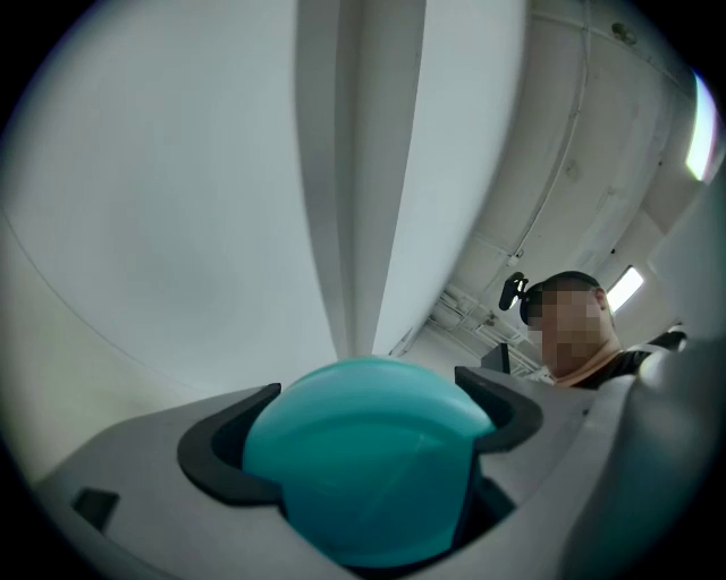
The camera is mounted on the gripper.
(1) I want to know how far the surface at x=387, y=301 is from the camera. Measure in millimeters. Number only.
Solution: 689
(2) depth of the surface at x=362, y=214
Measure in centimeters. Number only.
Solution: 48.2
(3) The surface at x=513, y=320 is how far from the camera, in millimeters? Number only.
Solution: 1818
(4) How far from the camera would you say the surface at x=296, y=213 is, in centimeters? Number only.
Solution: 37.9
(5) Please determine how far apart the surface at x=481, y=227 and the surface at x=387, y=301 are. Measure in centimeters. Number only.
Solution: 162.6
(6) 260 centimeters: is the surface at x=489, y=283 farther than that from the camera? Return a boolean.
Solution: false
